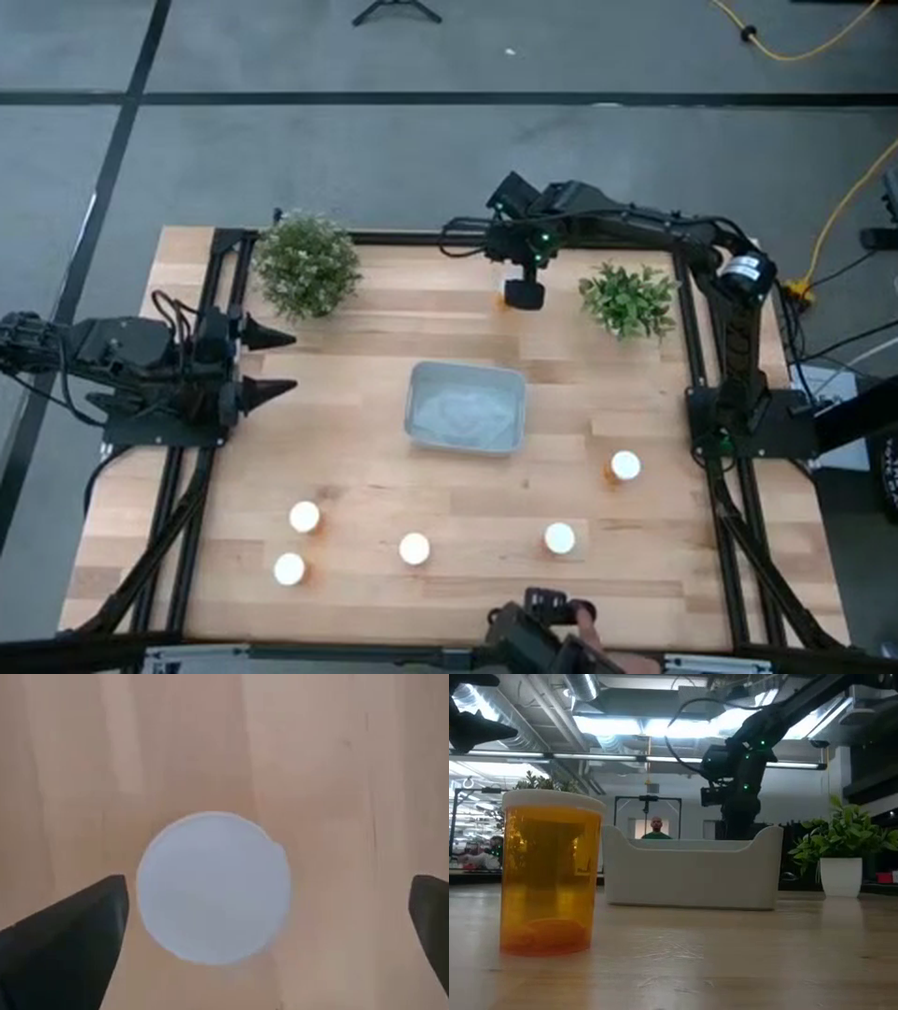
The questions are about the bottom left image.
What is the distance between the camera and the round white cap @ [215, 886] (inches)? Leave out the unit.
4.2
Test: the round white cap @ [215, 886] width greater than 0.7 in?
Yes
